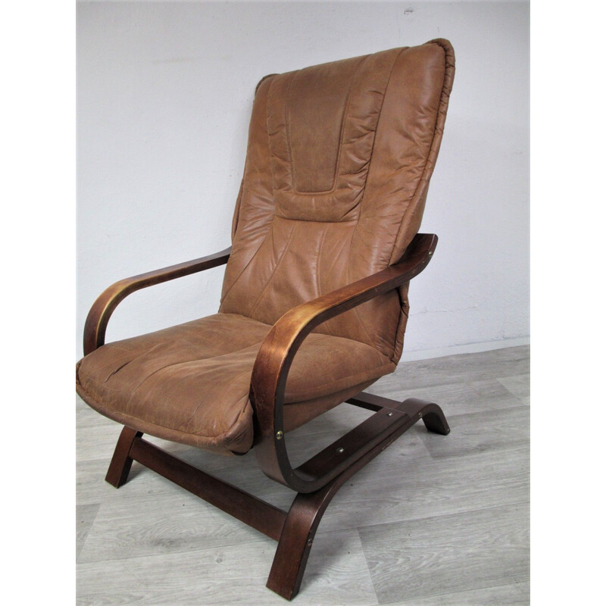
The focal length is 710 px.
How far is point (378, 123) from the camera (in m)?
1.523
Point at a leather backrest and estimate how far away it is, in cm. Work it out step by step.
Location: (338, 185)
Edges: (272, 323), (395, 48)
Size in pixels = √((395 - 272)² + (323 - 48)²) = 301 px
True size ≈ 66.1 cm
Depth = focal length · true size / size in pixels = 710 · 66.1 / 301 = 155.9 cm
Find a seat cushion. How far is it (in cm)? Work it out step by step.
Location: (217, 379)
Edges: (76, 388), (392, 370)
Size in pixels = √((392 - 76)² + (388 - 370)²) = 317 px
True size ≈ 57.5 cm
Depth = focal length · true size / size in pixels = 710 · 57.5 / 317 = 128.8 cm
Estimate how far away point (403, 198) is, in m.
1.469
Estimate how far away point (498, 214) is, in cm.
210.5
